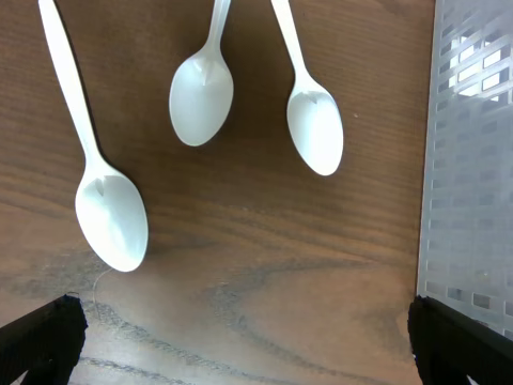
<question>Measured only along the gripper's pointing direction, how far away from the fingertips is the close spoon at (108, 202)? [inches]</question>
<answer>4.1in</answer>
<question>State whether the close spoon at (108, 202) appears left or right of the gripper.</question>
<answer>left</answer>
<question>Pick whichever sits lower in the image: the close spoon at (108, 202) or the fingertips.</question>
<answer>the fingertips</answer>
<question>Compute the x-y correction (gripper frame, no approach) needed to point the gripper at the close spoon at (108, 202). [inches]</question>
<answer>left by 3.0in / down by 0.8in</answer>
